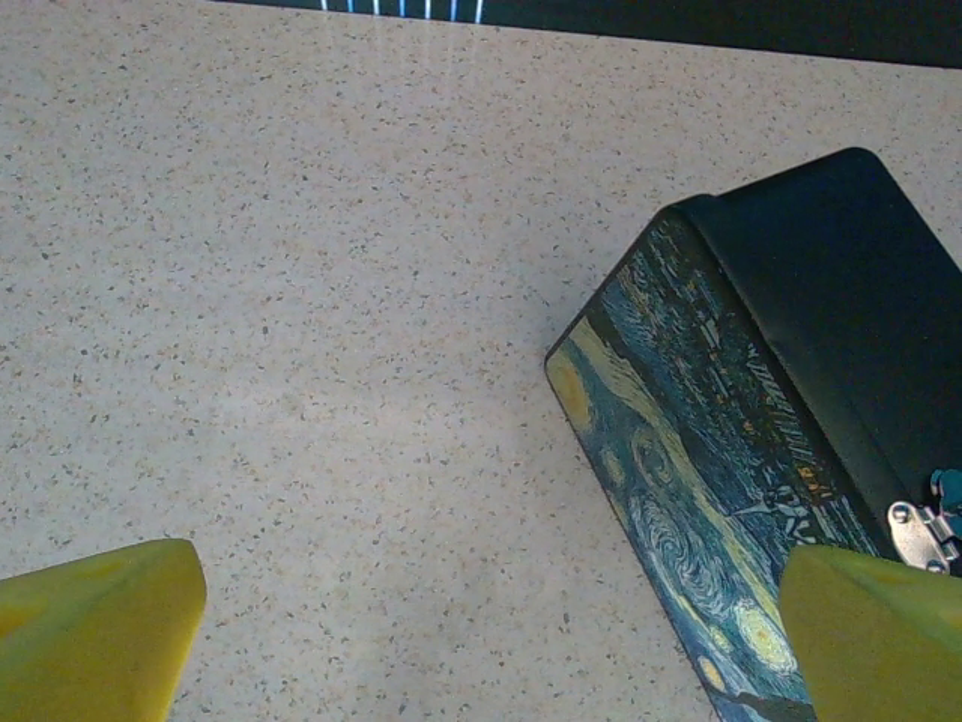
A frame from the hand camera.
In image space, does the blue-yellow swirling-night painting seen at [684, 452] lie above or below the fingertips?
Above
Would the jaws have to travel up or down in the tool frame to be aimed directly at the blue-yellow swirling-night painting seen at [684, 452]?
down
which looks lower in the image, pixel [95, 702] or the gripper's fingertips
Pixel [95, 702]
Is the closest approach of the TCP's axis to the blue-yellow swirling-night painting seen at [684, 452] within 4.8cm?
No
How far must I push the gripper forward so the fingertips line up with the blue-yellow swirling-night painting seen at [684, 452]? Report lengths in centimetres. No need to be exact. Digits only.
13
